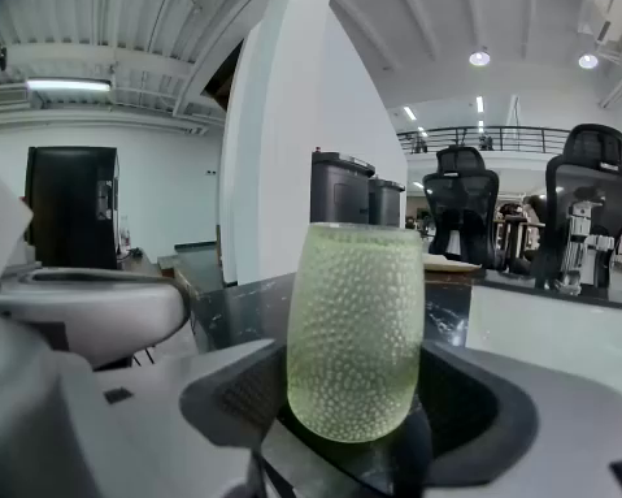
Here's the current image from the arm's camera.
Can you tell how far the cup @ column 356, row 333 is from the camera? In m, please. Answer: Approximately 0.079 m.
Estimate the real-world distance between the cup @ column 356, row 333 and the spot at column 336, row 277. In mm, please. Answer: Approximately 26 mm.
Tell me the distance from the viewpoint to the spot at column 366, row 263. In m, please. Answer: Approximately 0.078 m.
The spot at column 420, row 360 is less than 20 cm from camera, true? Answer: Yes.
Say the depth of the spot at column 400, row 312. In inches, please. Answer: Approximately 3.1 in.
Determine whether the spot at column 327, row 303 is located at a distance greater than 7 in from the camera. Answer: No.
